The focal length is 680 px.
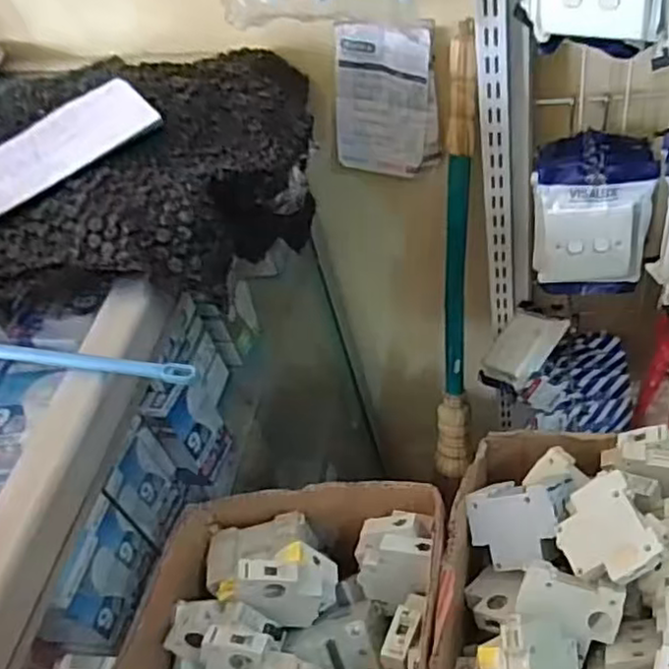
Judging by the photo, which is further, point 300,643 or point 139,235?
point 139,235

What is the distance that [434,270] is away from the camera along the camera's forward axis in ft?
3.426

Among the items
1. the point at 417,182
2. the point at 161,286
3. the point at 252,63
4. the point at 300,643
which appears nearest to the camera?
the point at 300,643

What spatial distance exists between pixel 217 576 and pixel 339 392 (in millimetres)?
559

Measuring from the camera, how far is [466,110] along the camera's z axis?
809 millimetres

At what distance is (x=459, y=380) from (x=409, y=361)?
0.664 ft

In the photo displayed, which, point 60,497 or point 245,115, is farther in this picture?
point 245,115

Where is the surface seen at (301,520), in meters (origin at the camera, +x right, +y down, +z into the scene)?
(-0.025, 0.161, 0.571)

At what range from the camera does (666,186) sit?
666 mm

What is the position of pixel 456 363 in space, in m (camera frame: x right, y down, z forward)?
(0.181, 0.047, 0.982)

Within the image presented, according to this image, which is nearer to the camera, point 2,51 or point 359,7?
point 359,7

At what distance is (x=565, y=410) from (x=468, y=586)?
36.1 cm

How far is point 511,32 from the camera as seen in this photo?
73.1 centimetres

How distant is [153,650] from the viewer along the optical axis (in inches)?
20.50

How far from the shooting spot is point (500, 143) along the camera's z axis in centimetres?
80.6

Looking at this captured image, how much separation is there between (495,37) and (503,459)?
16.65 inches

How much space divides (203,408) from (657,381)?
0.560 meters

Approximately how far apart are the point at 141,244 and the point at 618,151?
0.470 meters

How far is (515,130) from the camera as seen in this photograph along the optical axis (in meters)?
0.802

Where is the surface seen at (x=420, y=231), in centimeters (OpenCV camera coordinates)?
(13.0, -13.4, 99.7)

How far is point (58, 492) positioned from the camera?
0.443 m

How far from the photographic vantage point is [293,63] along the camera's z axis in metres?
0.872

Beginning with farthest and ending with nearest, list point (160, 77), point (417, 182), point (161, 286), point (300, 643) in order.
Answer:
point (417, 182) → point (160, 77) → point (161, 286) → point (300, 643)
